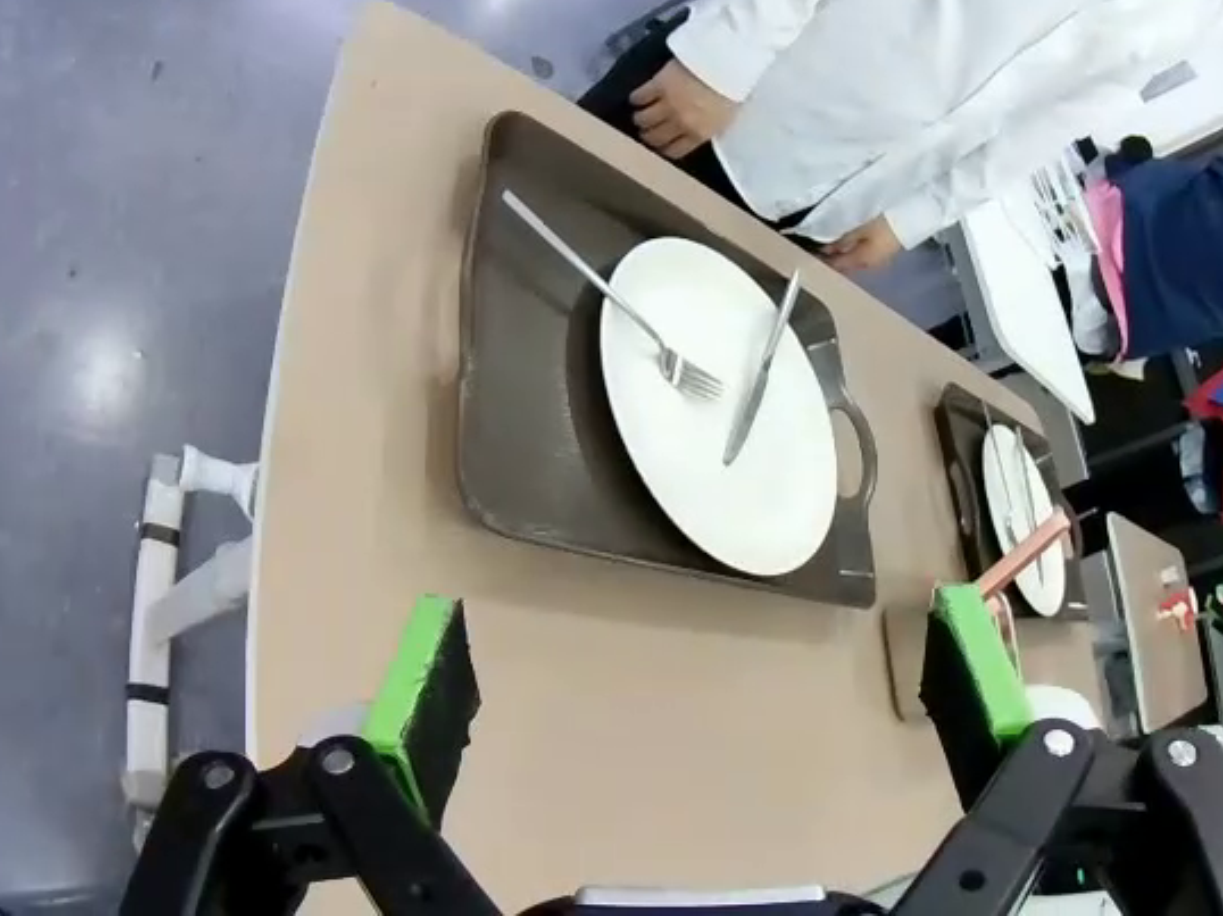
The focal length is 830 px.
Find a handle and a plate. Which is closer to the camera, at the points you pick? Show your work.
Handle: pixel (510, 198), depth ≈ 48.0 cm
Plate: pixel (758, 512), depth ≈ 57.4 cm
Depths: 48.0 < 57.4
Closer to the camera: handle
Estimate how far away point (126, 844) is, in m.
0.769
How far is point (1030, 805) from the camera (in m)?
0.084
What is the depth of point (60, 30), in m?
1.025
